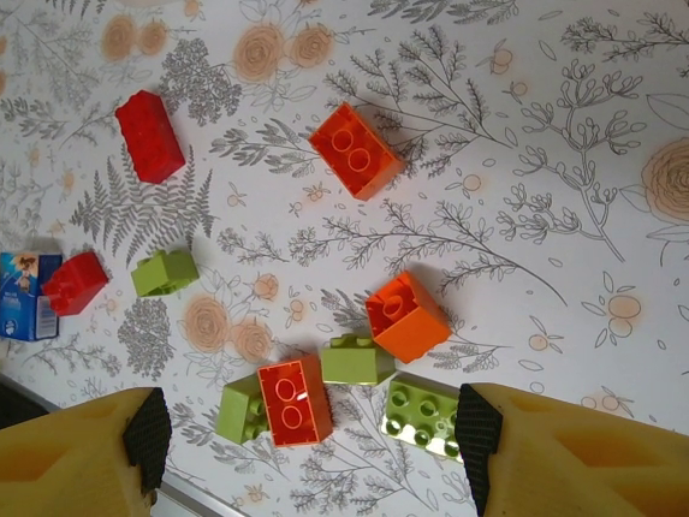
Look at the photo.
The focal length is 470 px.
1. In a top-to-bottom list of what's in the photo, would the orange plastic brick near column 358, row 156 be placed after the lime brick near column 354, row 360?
no
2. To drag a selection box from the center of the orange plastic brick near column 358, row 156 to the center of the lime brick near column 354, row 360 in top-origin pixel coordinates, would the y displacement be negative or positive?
positive
